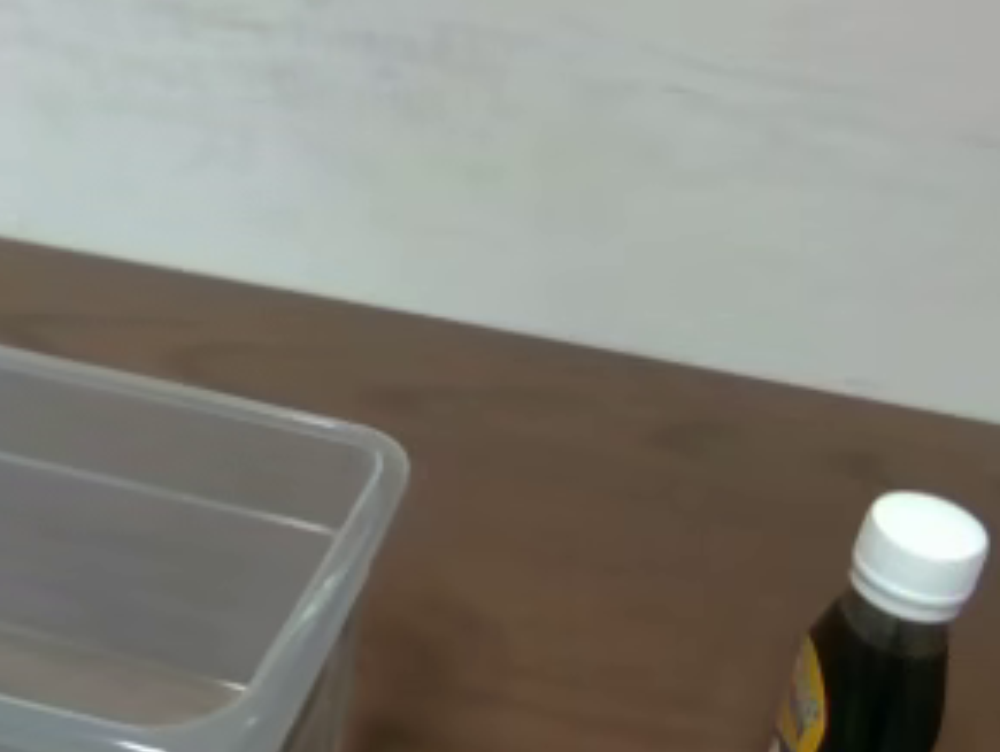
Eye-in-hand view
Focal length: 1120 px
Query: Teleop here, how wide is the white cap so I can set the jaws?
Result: 29 mm
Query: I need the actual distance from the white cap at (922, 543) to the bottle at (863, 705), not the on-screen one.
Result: 47 mm
